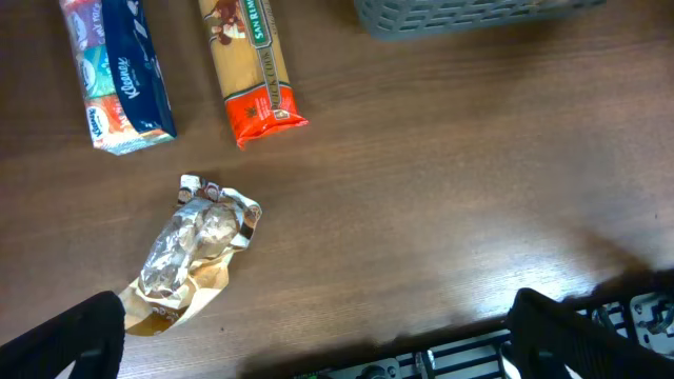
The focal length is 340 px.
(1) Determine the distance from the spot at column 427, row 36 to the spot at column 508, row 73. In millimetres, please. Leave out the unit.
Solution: 122
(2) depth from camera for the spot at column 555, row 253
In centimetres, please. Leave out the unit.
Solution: 45.0
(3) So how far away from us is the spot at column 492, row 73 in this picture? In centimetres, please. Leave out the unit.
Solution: 46.2
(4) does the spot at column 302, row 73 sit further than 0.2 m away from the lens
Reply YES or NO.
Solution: YES
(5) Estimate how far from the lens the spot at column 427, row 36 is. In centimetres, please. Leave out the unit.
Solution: 45.7
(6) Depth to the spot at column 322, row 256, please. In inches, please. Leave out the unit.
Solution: 16.7
